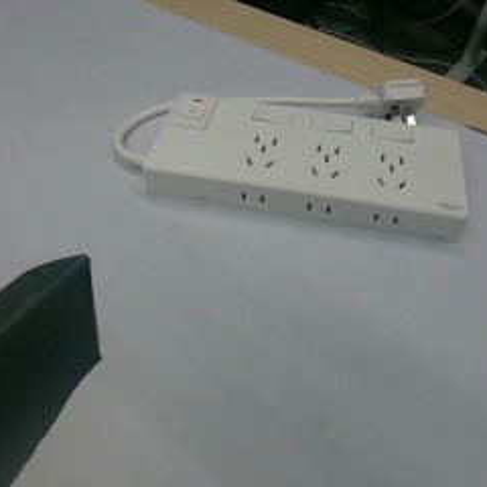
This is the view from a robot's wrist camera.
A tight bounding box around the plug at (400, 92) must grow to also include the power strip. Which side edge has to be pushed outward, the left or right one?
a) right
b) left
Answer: b) left
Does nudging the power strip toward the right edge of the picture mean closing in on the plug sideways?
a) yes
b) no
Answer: a) yes
